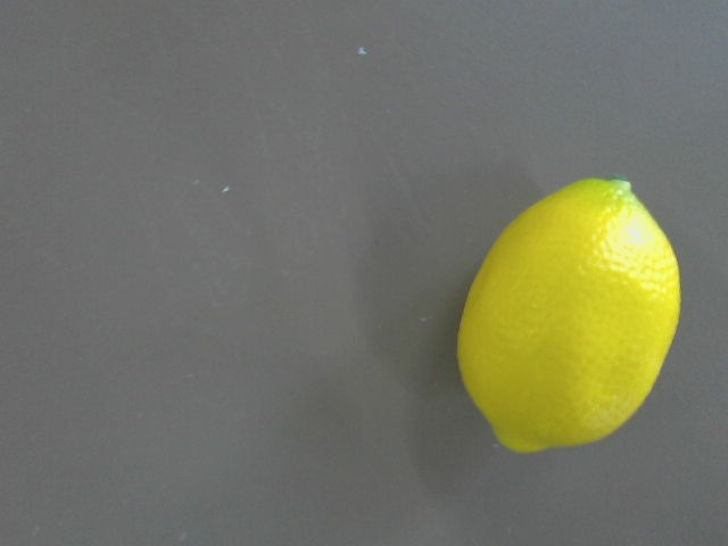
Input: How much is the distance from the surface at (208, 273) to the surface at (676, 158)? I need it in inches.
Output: roughly 7.6 inches
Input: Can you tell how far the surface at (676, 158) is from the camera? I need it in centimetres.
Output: roughly 21.7 centimetres
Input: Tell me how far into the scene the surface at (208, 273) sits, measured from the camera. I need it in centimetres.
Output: roughly 19.6 centimetres
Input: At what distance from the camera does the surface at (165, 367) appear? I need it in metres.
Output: roughly 0.192 metres
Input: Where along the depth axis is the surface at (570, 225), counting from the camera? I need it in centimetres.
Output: roughly 15.0 centimetres
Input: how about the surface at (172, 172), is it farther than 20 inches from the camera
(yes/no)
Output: no
